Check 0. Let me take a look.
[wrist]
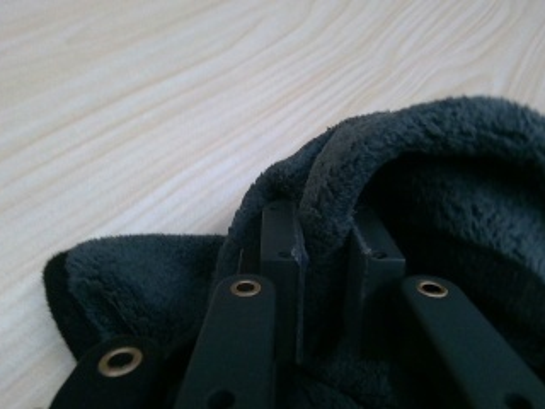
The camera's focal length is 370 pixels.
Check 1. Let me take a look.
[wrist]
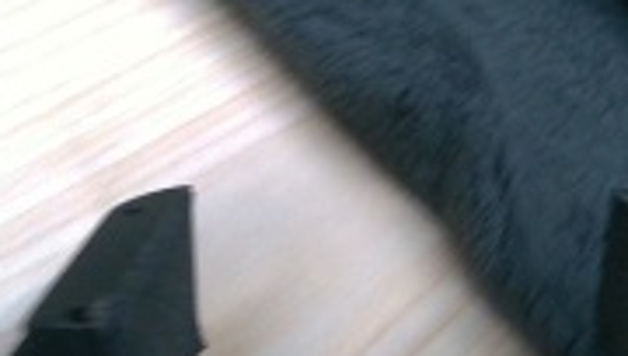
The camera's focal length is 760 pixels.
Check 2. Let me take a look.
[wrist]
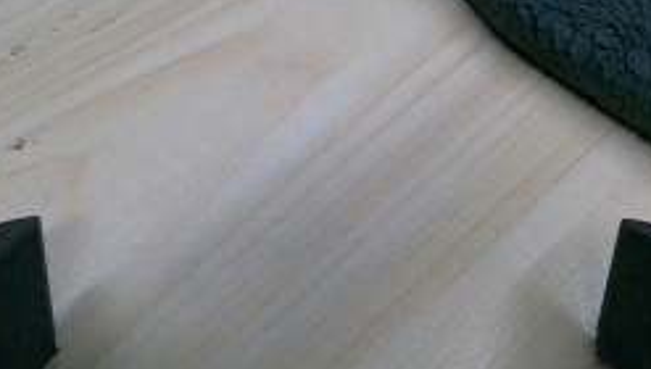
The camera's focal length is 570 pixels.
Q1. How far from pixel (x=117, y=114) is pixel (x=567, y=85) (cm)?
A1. 9.8 cm

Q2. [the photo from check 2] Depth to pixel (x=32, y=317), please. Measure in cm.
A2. 7.6 cm

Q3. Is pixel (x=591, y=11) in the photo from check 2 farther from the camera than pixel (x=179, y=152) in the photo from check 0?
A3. nope

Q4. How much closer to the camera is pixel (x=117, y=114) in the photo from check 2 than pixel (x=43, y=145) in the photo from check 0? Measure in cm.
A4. 4.7 cm

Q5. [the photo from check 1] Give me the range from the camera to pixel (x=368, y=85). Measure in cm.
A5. 13.4 cm

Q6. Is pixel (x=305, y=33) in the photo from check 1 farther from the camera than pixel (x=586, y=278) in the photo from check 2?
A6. yep

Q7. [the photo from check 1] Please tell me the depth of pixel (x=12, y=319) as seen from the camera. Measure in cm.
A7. 11.6 cm

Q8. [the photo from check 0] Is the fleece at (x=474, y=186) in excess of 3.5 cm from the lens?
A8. yep

